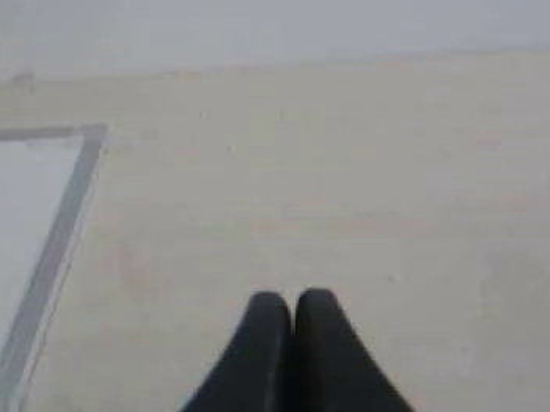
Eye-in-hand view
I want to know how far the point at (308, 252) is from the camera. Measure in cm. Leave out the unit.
45.9
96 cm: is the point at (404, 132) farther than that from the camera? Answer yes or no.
no
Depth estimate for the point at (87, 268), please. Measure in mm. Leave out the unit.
464
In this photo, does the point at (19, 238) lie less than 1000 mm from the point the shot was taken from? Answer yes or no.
yes
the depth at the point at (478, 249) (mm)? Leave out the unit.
450
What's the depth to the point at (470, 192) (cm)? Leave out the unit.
49.9
